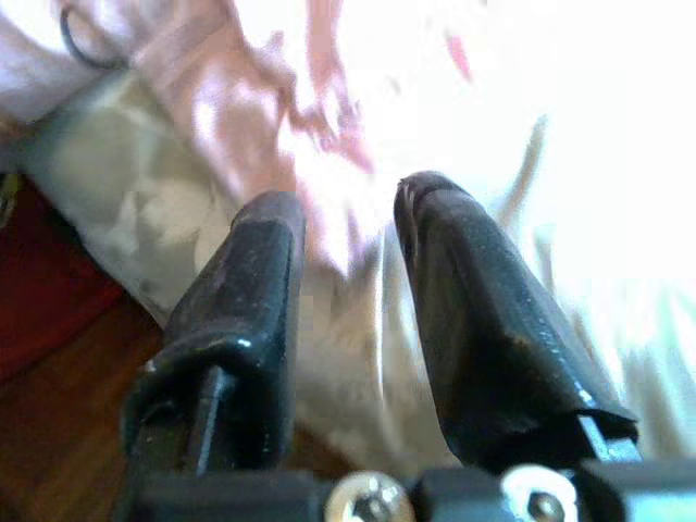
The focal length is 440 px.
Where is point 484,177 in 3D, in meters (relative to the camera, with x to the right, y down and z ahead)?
(0.059, -0.033, 0.182)

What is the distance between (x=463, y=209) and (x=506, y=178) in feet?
0.40

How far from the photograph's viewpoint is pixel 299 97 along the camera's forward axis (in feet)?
0.61

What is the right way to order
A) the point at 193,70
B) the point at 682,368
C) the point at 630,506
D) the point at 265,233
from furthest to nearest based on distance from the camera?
the point at 193,70
the point at 682,368
the point at 265,233
the point at 630,506

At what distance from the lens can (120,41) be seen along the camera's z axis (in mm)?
218

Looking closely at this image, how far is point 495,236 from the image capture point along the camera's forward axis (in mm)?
68

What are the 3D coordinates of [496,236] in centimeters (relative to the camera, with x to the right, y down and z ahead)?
(2.4, -0.3, 6.8)

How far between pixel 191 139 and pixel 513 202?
0.16m

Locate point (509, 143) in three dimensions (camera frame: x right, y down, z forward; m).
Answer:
(0.071, -0.049, 0.187)

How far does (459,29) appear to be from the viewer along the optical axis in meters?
0.19

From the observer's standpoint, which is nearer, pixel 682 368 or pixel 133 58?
pixel 682 368

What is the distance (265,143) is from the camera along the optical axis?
7.74 inches

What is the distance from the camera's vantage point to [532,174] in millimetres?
185

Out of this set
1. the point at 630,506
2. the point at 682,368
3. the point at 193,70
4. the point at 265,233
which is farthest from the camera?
the point at 193,70

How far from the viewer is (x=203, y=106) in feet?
0.69

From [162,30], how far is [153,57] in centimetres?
1.4

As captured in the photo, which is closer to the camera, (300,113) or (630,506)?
(630,506)

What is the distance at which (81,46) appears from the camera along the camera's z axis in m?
0.21

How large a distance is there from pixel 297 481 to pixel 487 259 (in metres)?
0.04

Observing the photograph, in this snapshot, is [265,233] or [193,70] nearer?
[265,233]

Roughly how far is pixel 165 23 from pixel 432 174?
18.8 cm

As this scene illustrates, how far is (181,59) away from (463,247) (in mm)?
203

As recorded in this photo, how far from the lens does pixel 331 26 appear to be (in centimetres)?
18.3
